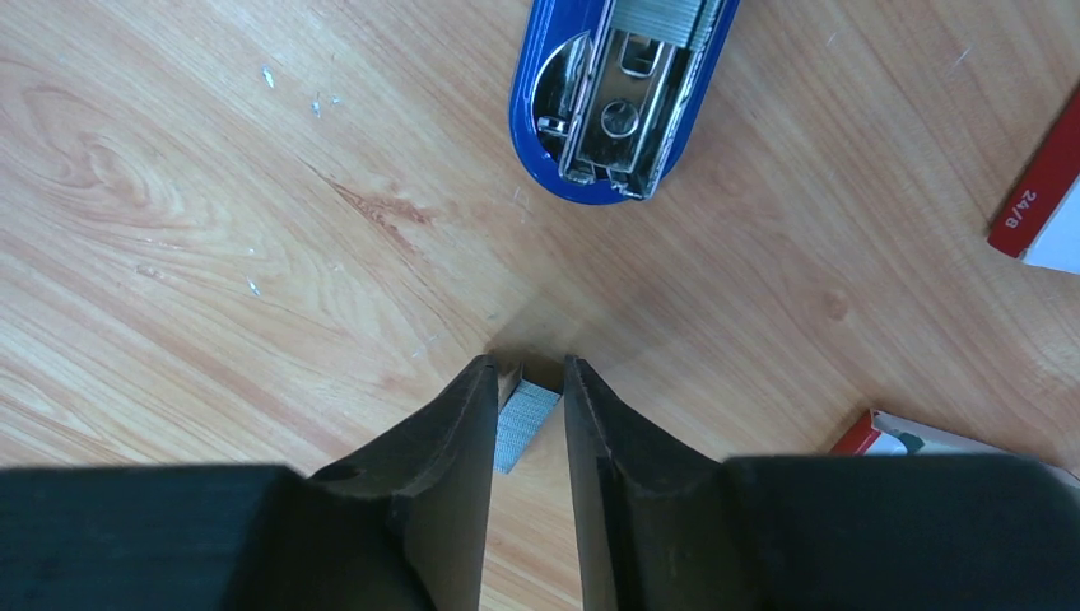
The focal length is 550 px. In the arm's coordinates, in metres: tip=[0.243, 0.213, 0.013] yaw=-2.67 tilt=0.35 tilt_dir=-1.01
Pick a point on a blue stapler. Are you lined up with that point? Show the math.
Blue stapler: pixel (620, 56)
Spot straight below the gripper: (512, 368)
Error right in the image ~ 0.021 m
Error up in the image ~ 0.081 m
Image right, in the arm's axes = (cos(yaw), sin(yaw)) = (cos(-2.67), sin(-2.67)) = (-0.891, -0.454)
Image up, in the arm's axes = (-sin(yaw), cos(yaw)) = (0.454, -0.891)
Move = error right * image right + error up * image up = 0.021 * (-0.891, -0.454) + 0.081 * (0.454, -0.891) = (0.018, -0.082) m
Goal = tip + move = (0.243, 0.213) + (0.018, -0.082) = (0.261, 0.131) m
Length of the move = sqrt(0.018**2 + (-0.082)**2) = 0.084 m
Lined up (within 0.02 m)? 0.084 >= 0.02, so no
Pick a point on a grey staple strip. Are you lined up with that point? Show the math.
Grey staple strip: pixel (530, 406)
Spot straight below the gripper: (512, 368)
Error right in the image ~ 0.005 m
Error up in the image ~ -0.010 m
Image right, in the arm's axes = (cos(yaw), sin(yaw)) = (cos(-2.67), sin(-2.67)) = (-0.891, -0.454)
Image up, in the arm's axes = (-sin(yaw), cos(yaw)) = (0.454, -0.891)
Move = error right * image right + error up * image up = 0.005 * (-0.891, -0.454) + (-0.010) * (0.454, -0.891) = (-0.009, 0.007) m
Goal = tip + move = (0.243, 0.213) + (-0.009, 0.007) = (0.234, 0.220) m
Length of the move = sqrt((-0.009)**2 + 0.007**2) = 0.011 m
Lined up (within 0.02 m)? 0.011 < 0.02, so yes
